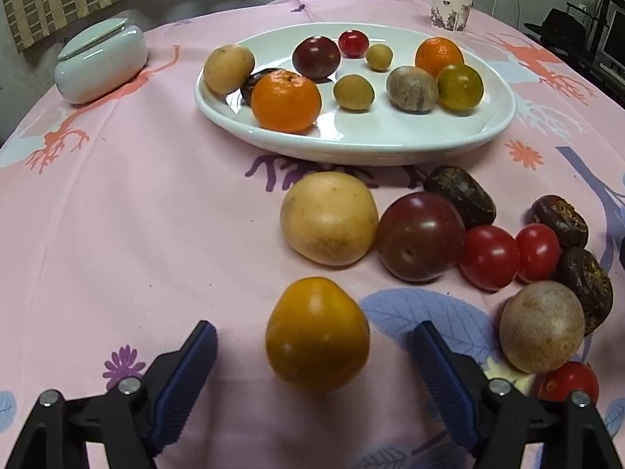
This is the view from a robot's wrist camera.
breadth of the yellow-orange tomato: 38 mm
nearest to cam (the yellow-orange tomato|the lidded white dish): the yellow-orange tomato
width (the pale yellow fruit located at <328, 218>): 43 mm
the tan round fruit located at <541, 326> observed depth: 91 mm
more remote of the dark plum and the pink tablecloth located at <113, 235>: the pink tablecloth
